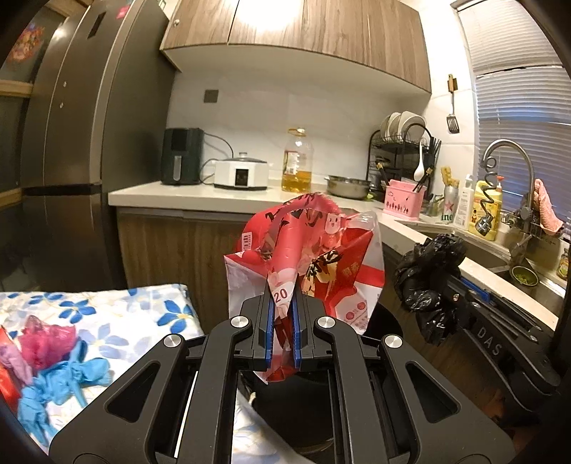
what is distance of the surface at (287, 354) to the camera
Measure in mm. 101 mm
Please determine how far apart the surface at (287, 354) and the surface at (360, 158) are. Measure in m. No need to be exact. 1.41 m
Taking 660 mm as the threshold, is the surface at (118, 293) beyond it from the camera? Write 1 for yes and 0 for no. 0
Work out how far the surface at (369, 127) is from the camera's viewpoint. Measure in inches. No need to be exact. 50 in
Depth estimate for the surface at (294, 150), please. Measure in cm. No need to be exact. 105 cm
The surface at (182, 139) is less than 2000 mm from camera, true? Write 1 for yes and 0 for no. 1
